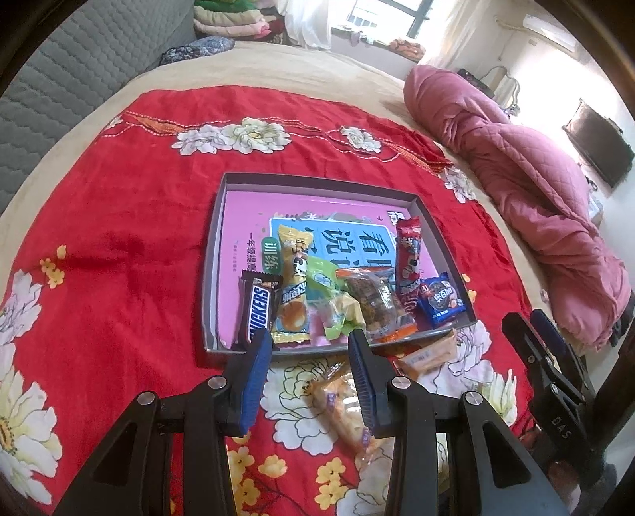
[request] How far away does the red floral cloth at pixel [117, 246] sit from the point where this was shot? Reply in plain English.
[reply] The depth at the red floral cloth at pixel [117, 246] is 21 cm.
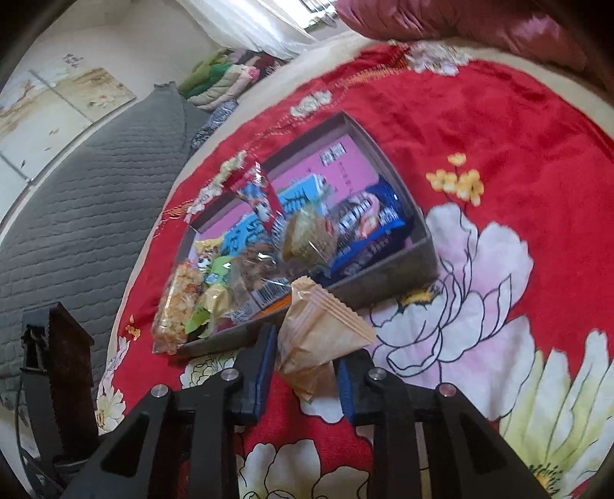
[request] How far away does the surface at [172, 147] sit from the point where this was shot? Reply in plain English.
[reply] The depth at the surface at [172, 147] is 102 cm.
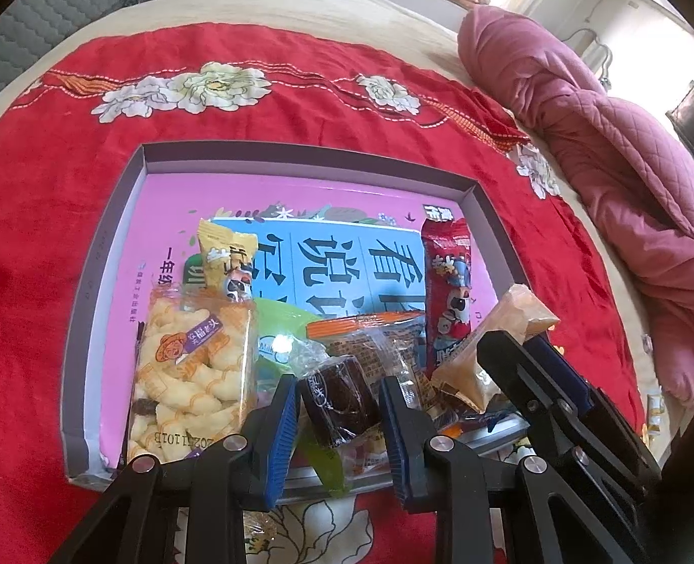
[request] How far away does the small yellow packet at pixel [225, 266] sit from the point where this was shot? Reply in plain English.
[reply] The depth at the small yellow packet at pixel [225, 266] is 15 cm.
